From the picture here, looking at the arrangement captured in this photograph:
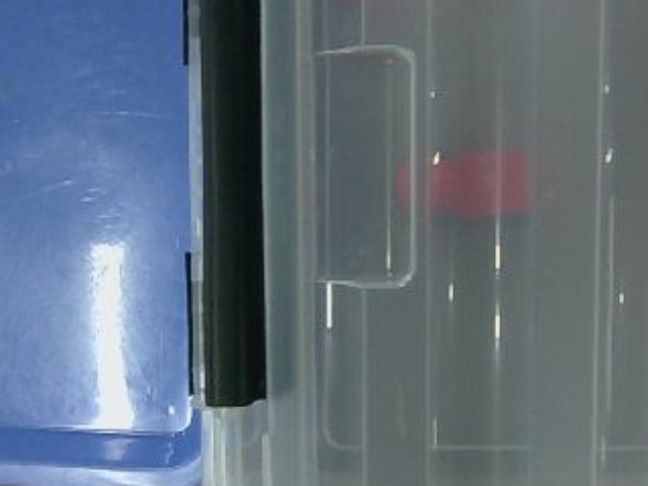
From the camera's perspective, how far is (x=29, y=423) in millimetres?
514

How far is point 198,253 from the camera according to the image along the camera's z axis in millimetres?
336

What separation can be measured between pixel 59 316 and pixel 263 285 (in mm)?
214

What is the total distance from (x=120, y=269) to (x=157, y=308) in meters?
0.029

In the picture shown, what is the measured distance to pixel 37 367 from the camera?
20.12 inches

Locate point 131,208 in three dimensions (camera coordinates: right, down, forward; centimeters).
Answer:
(-10.3, -1.8, 50.4)

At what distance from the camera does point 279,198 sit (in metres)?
0.333

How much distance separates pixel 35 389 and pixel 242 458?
0.696 ft

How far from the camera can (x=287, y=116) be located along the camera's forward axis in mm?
332

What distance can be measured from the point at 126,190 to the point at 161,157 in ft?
0.084

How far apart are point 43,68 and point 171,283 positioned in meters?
0.132

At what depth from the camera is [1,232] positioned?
0.505 meters

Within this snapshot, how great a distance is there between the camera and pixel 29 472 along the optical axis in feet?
1.625

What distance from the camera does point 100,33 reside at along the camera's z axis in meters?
0.498

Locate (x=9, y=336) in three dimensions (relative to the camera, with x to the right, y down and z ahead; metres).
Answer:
(-0.171, 0.051, 0.510)

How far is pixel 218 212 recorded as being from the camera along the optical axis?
0.331 meters

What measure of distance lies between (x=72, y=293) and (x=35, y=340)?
1.29 inches

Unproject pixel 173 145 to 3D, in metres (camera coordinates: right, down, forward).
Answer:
(-0.080, -0.052, 0.502)
